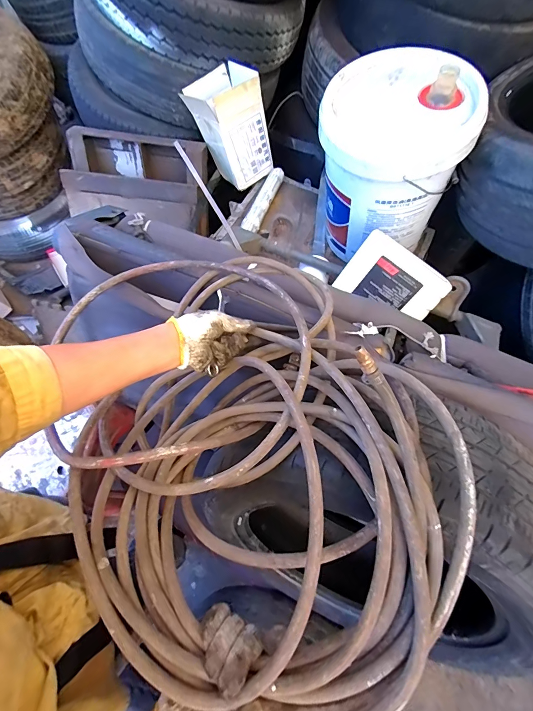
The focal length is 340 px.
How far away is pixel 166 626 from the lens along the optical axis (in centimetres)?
36.3

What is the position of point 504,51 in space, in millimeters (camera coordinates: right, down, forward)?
(536, -686, 778)

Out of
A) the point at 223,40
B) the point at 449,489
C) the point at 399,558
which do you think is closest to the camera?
the point at 399,558

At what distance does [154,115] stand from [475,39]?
2.773 feet

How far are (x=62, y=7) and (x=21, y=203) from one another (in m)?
0.774

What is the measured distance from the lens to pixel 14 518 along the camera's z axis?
45.9 centimetres

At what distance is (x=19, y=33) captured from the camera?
1282mm

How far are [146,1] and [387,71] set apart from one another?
0.608m

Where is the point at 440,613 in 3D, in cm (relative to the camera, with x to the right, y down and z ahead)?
(16.6, 24.7, 32.9)

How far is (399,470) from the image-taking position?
36.2cm

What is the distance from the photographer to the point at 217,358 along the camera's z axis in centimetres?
49.7

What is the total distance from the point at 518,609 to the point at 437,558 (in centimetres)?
20.5

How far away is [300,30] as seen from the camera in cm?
103.7

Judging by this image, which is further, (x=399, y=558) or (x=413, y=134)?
(x=413, y=134)

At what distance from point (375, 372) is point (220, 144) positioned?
96.1cm

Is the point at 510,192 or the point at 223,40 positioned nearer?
the point at 510,192

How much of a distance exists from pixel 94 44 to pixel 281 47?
1.747 ft

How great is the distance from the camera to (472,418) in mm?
493

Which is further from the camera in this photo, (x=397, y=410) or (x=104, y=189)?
(x=104, y=189)

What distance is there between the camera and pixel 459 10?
726 millimetres

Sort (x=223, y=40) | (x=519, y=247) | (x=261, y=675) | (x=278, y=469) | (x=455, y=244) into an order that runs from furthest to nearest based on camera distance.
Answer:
(x=455, y=244) > (x=223, y=40) > (x=519, y=247) > (x=278, y=469) > (x=261, y=675)

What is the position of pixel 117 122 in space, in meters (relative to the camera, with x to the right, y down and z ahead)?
(-0.460, -0.722, 1.067)

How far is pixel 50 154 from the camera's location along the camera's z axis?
1535 millimetres
